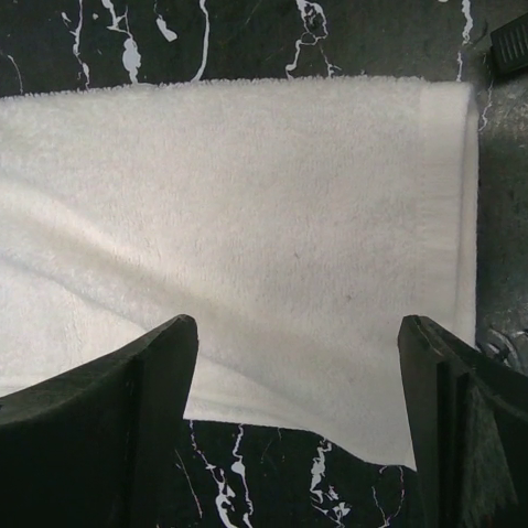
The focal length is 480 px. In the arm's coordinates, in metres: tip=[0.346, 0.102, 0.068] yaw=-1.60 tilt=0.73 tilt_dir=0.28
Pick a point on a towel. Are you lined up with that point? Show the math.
Towel: at (249, 204)
Spot straight below the gripper: (335, 286)
Gap right in the image ≈ -0.037 m
Gap up in the image ≈ 0.035 m
Image right, in the arm's axes = (cos(yaw), sin(yaw)) = (cos(-1.60), sin(-1.60)) = (-0.029, -1.000)
Image up, in the arm's axes = (-sin(yaw), cos(yaw)) = (1.000, -0.029)
Move = gap right · image right + gap up · image up = -0.037 · (-0.029, -1.000) + 0.035 · (1.000, -0.029) = (0.036, 0.036) m
Goal = tip + move = (0.346, 0.102) + (0.036, 0.036) = (0.382, 0.138) m
Length of the move = √(0.036² + 0.036²) = 0.051 m
Lined up (within 0.02 m)? 0.051 ≥ 0.02, so no
